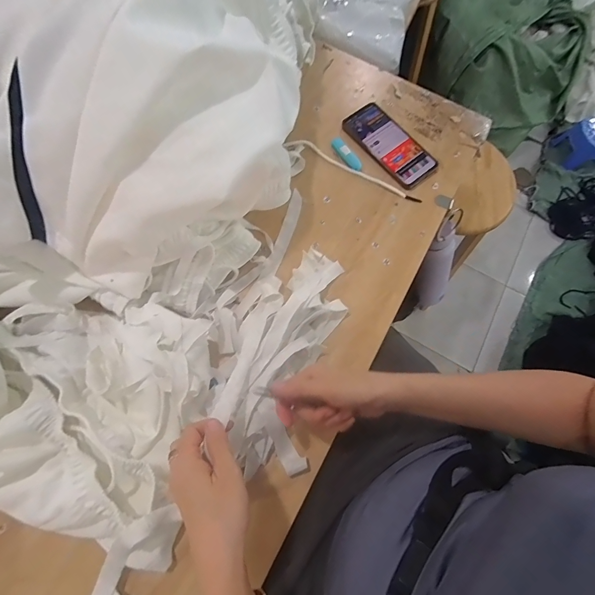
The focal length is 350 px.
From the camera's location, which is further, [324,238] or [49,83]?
[324,238]

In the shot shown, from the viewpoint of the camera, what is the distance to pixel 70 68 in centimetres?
30.8

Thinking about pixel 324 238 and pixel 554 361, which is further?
pixel 554 361

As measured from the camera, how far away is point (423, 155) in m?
0.580

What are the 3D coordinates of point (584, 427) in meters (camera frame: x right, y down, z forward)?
(0.265, 0.119, 0.322)

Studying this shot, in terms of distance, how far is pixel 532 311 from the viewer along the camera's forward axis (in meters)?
1.324

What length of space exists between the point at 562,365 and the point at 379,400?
1.014 meters

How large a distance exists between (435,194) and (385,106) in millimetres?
186

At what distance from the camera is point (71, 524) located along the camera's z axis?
0.370 meters

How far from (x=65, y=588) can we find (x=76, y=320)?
299 millimetres

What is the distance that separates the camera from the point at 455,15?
1.219 m

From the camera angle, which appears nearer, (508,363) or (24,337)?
(24,337)

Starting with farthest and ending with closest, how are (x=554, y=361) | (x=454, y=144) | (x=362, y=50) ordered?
1. (x=554, y=361)
2. (x=362, y=50)
3. (x=454, y=144)

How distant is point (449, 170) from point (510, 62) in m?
1.050

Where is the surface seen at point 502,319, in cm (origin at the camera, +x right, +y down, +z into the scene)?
(77.7, 8.5, 132.4)

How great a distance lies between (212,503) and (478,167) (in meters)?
0.864

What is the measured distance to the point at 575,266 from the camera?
1.377m

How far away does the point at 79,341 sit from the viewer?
0.443 meters

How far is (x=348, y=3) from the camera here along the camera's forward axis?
2.210 ft

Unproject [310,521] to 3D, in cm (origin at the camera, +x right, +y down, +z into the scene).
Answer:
(1.5, 27.0, 42.1)

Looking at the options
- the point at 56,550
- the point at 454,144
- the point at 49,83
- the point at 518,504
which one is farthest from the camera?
the point at 454,144

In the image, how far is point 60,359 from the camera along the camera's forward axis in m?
0.405

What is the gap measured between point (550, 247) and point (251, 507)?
1562mm
